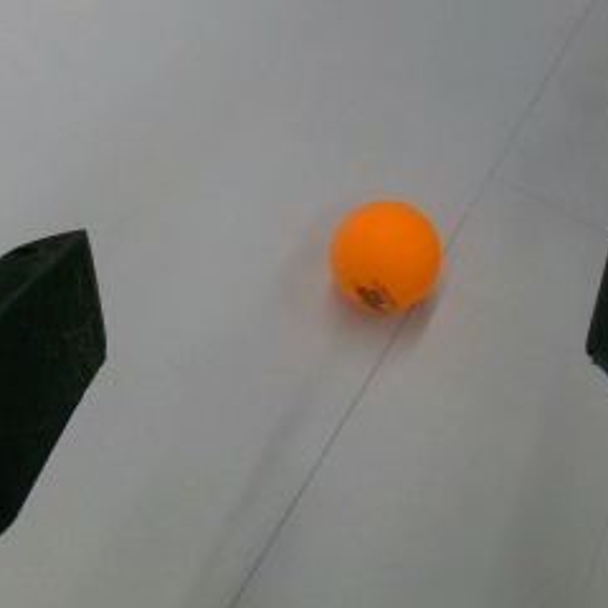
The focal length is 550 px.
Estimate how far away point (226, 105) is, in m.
0.260
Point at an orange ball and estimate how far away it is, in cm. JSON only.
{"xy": [383, 247], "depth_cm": 18.4}
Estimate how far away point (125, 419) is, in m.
0.188
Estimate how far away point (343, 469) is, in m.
0.185
